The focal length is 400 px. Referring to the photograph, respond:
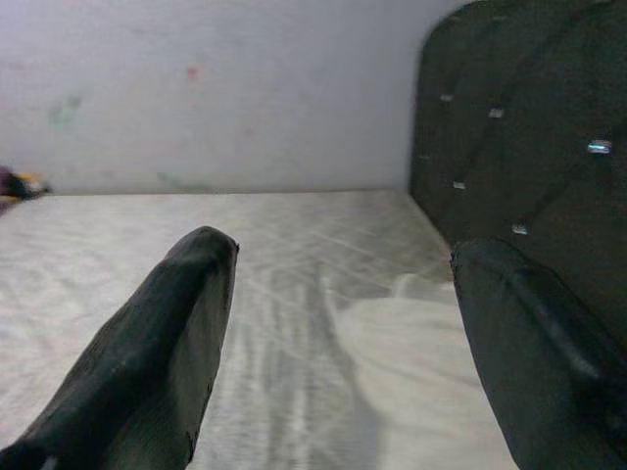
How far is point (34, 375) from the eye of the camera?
2.105 feet

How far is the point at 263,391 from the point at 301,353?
98 millimetres

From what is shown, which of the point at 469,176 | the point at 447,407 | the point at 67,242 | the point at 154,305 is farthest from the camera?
the point at 67,242

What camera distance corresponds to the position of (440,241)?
1.022 meters

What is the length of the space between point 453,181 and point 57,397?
3.225ft

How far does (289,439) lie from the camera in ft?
1.769

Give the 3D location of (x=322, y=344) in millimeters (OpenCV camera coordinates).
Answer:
(20, 199, 703)

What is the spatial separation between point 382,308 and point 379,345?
0.080m

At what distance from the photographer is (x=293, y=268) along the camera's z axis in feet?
3.041

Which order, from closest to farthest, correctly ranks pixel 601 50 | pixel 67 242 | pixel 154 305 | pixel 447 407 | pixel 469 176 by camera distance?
pixel 154 305 → pixel 447 407 → pixel 601 50 → pixel 469 176 → pixel 67 242

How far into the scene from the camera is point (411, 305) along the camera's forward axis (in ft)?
1.823

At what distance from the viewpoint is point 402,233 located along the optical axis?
3.539ft

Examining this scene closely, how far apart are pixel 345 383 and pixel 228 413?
0.596 feet

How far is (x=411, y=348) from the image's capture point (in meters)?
0.490

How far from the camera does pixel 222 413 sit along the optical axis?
1.886ft

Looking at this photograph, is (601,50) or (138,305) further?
(601,50)

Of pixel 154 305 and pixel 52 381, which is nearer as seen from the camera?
pixel 154 305

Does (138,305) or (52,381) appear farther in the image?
(52,381)

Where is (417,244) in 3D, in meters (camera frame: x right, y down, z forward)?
(0.272, 0.034, 1.024)

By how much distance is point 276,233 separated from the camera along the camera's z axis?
1.092 meters

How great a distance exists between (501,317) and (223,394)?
0.599 meters

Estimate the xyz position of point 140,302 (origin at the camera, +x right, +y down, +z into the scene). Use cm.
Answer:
(-2.8, 1.2, 6.6)

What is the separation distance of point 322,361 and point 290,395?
8.6cm
